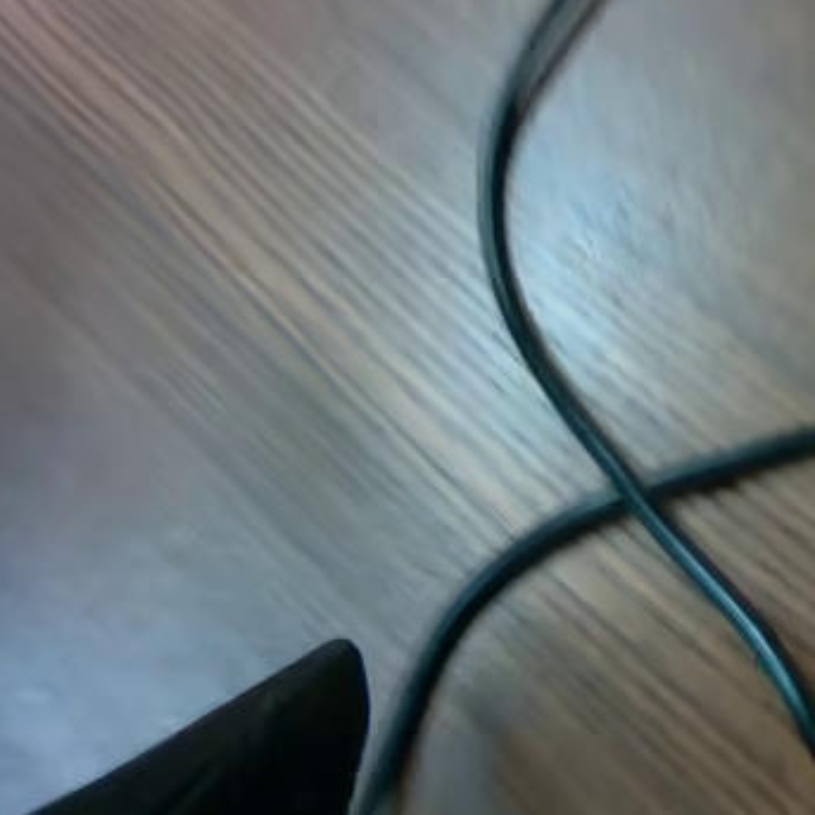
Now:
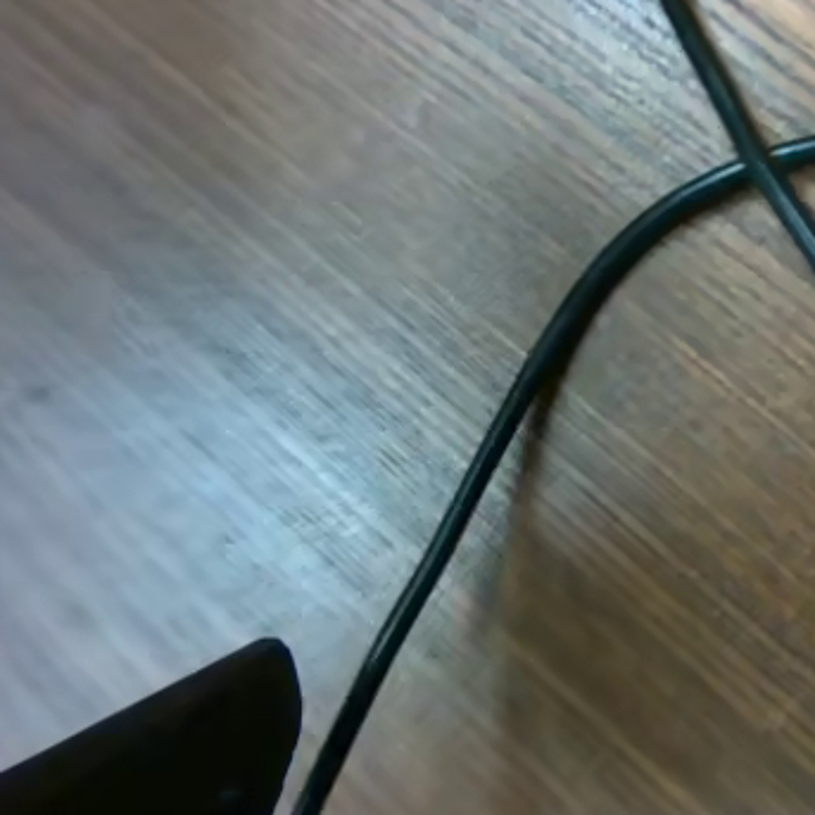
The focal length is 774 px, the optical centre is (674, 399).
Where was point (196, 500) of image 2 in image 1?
out of view
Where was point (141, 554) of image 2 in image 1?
out of view
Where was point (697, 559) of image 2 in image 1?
out of view
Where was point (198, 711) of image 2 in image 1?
on the gripper
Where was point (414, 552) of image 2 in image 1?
out of view
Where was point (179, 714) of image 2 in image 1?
on the gripper
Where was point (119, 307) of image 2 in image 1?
out of view
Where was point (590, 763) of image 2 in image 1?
out of view
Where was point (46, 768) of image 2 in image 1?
on the gripper
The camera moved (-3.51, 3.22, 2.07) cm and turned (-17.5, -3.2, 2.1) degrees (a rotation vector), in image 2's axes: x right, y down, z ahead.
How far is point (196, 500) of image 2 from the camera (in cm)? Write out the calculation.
Same point in image 1: out of view, so can't triangulate
Estimated depth ≈ 12.4 cm
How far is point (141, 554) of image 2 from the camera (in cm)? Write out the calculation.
Same point in image 1: out of view, so can't triangulate
Estimated depth ≈ 12.7 cm
